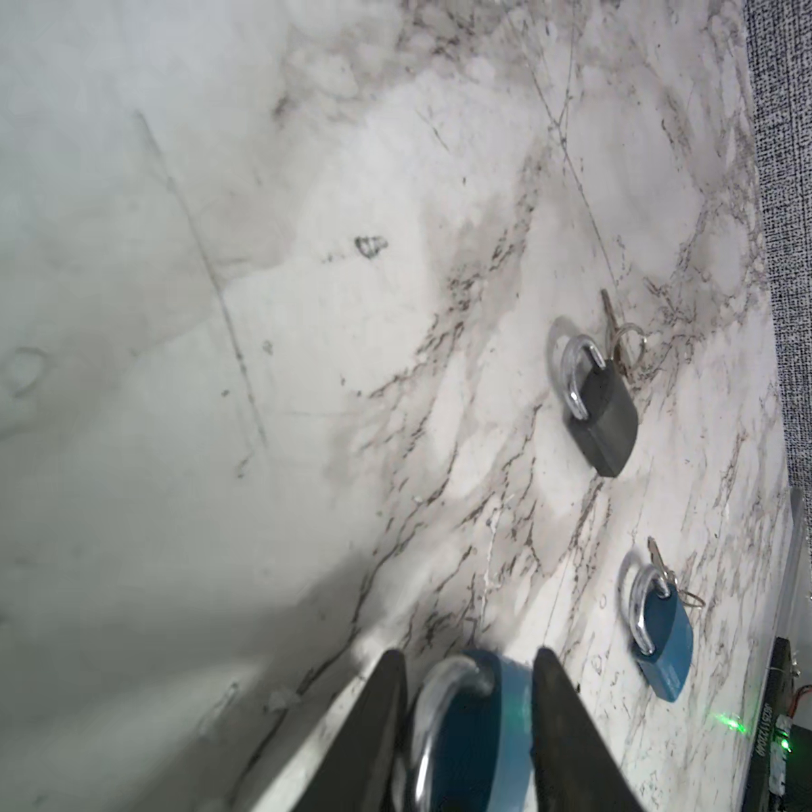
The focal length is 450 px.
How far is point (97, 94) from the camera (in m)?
0.068
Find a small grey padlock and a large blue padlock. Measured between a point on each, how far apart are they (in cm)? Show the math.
Small grey padlock: pixel (599, 401), depth ≈ 16.4 cm
Large blue padlock: pixel (481, 762), depth ≈ 9.6 cm
Gap across the image ≈ 8.6 cm
Depth gap = 16.4 - 9.6 = 6.8 cm
Total distance = √(gap across the image² + depth gap²) = √(8.6² + 6.8²) = 11.0 cm
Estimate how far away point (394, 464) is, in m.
0.108
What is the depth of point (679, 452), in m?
0.251
